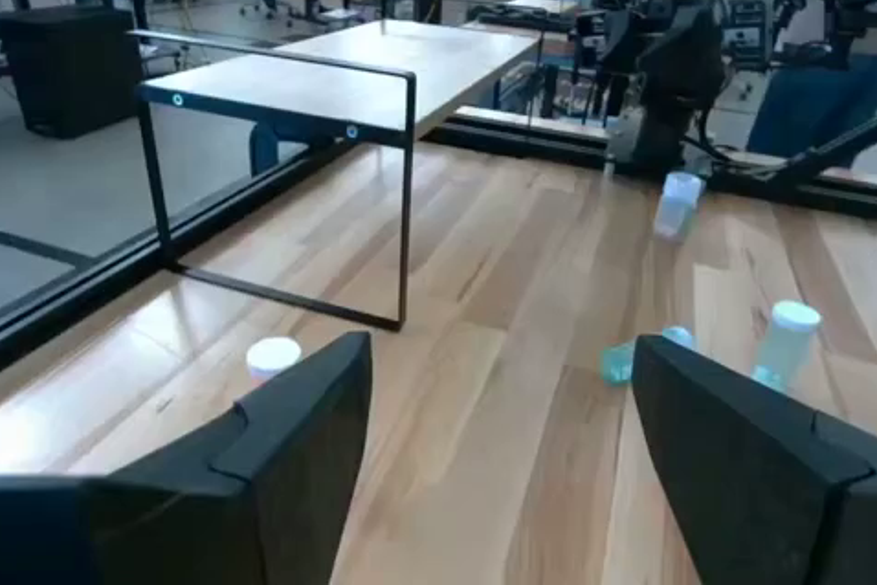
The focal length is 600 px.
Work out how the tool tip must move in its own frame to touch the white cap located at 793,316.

Right: 18.9 centimeters, down: 9.7 centimeters and forward: 22.6 centimeters.

